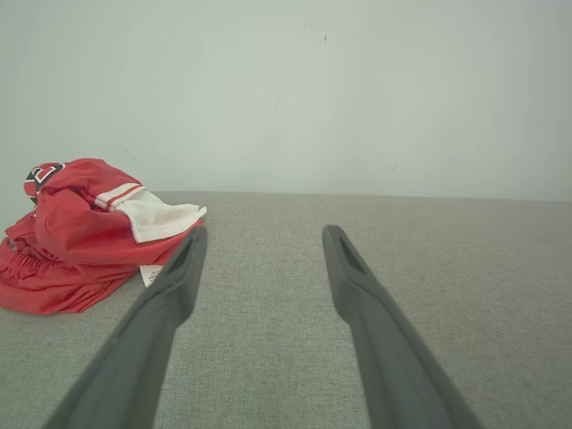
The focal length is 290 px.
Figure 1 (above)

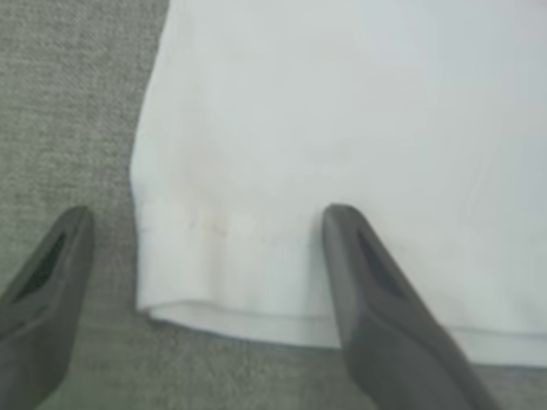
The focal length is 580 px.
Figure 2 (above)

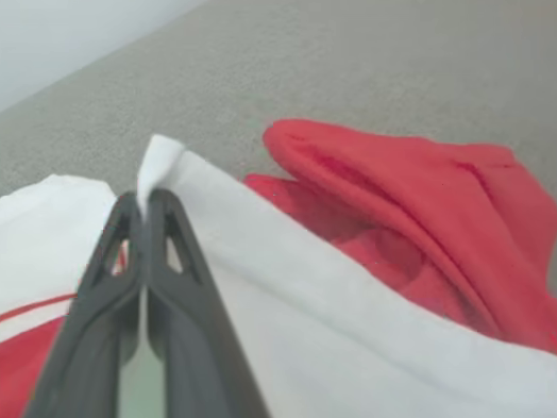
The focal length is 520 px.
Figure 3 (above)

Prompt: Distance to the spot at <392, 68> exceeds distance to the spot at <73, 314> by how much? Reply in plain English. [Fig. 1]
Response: I'd say 325 millimeters.

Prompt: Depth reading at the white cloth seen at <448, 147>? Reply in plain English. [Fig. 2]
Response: About 120 millimeters from the camera.

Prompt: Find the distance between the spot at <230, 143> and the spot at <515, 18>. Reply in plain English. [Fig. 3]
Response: Roughly 337 millimeters in a straight line.

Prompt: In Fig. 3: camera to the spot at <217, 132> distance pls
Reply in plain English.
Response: 370 millimeters, roughly.

